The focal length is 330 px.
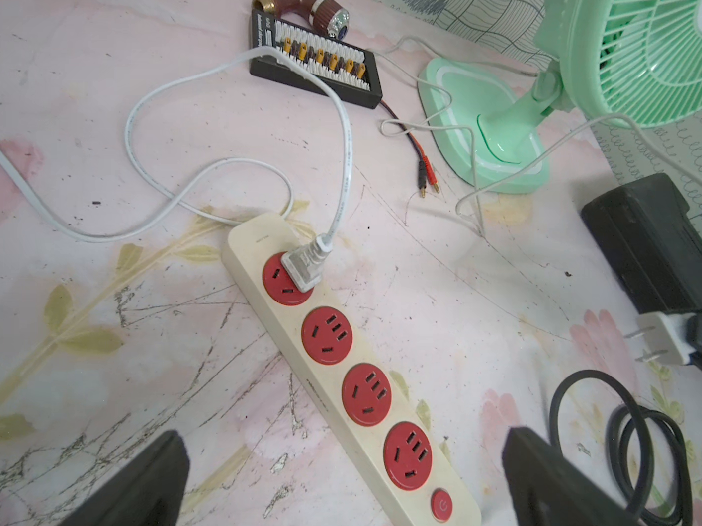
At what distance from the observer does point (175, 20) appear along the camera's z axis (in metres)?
0.310

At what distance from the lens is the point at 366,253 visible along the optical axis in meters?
0.307

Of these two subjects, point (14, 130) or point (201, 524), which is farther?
point (14, 130)

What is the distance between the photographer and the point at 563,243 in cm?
45.6

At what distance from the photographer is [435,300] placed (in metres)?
0.322

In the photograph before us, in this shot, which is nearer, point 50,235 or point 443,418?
point 50,235

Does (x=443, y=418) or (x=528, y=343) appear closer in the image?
(x=443, y=418)

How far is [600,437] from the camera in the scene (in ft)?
1.147

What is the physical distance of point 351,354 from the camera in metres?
0.232

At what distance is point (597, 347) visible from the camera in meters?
0.404

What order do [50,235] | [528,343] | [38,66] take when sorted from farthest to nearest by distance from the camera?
[528,343] > [38,66] > [50,235]

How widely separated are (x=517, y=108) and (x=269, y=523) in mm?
456

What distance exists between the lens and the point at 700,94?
0.310 meters

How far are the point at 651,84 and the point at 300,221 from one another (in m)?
0.325

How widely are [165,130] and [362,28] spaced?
1.012 feet

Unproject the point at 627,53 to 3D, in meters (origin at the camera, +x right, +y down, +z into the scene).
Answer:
(0.226, -0.160, 0.274)

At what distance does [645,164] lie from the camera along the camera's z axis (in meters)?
0.648

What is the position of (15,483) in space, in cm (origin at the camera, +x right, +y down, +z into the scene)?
(-16.4, 10.1, 16.2)

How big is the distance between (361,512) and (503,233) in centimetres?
31.8

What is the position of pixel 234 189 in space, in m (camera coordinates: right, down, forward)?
(-0.095, -0.056, 0.272)

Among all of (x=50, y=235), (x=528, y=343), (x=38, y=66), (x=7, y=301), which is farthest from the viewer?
(x=528, y=343)

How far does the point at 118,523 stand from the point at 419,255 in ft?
0.967

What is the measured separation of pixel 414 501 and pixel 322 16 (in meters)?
0.430
